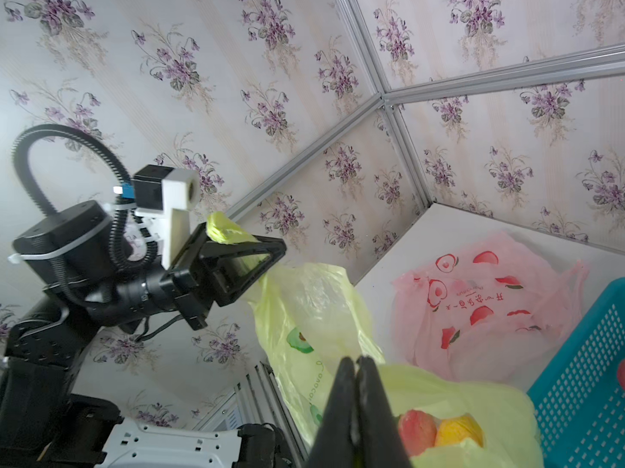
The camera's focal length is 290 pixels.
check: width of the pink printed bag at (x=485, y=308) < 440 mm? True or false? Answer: True
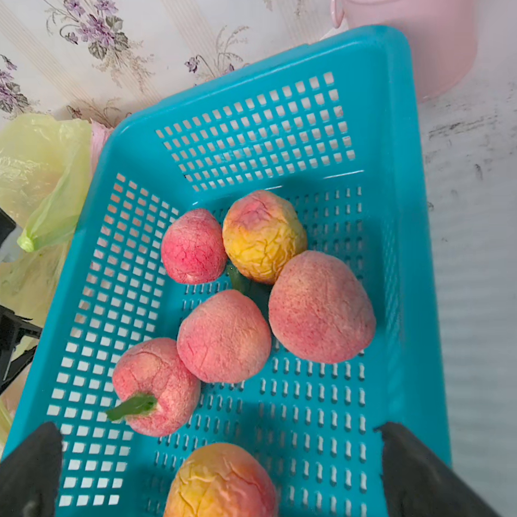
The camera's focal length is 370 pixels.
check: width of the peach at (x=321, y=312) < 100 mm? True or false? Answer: True
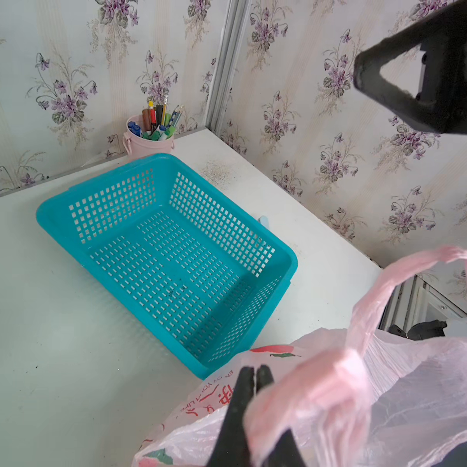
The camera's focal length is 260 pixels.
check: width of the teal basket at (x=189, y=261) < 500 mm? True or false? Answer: True
